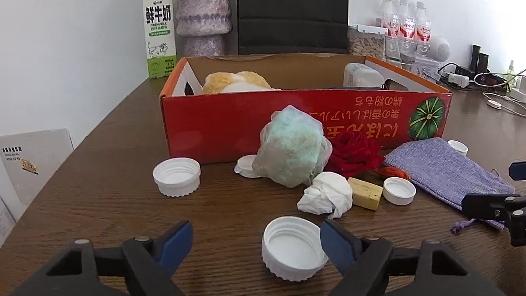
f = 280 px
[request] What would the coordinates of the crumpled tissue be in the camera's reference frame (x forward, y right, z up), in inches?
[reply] (7.6, 2.0, -1.1)
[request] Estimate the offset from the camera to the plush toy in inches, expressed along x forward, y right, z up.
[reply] (13.0, -0.9, 3.5)
